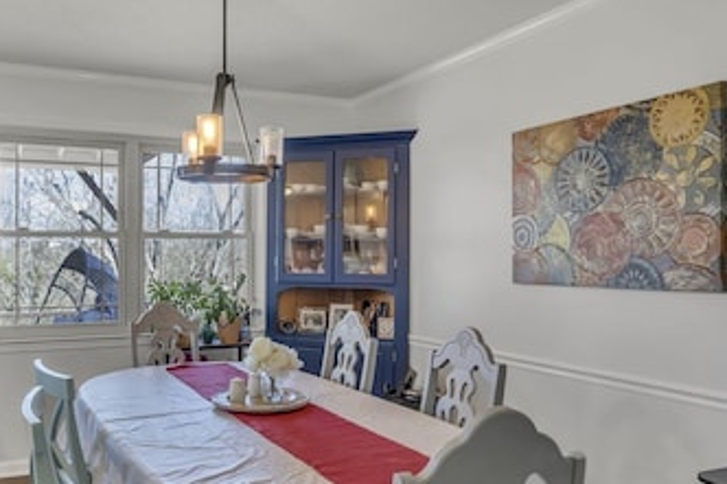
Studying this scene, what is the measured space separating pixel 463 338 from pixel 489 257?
46.7 inches

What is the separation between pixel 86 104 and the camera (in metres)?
4.08

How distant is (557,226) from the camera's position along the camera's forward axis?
3.30 meters

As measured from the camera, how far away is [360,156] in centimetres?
447

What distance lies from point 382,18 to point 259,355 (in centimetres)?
180

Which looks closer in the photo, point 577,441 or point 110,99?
point 577,441

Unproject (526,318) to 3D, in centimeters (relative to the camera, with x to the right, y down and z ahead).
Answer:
(80, 39, 351)

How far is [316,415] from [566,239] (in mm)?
1504

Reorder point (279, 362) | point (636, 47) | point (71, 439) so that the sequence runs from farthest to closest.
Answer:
point (636, 47), point (279, 362), point (71, 439)

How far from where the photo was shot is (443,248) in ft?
13.5

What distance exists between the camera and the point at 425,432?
2.27 m

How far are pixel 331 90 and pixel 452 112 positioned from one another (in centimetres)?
108

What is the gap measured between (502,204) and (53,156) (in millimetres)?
2738

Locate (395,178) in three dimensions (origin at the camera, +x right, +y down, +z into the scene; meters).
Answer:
(0.18, -0.41, 4.40)

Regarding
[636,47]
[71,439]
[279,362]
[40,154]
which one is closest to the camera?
[71,439]

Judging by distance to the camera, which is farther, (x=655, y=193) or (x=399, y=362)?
(x=399, y=362)

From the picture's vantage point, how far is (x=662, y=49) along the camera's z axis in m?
2.90

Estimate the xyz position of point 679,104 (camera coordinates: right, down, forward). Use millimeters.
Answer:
(1200, -532, 2795)

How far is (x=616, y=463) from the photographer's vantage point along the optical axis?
3063 millimetres

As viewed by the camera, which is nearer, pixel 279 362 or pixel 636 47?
pixel 279 362

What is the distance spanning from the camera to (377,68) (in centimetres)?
426

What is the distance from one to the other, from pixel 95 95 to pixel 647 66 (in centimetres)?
310

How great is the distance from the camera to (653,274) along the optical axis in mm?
2881
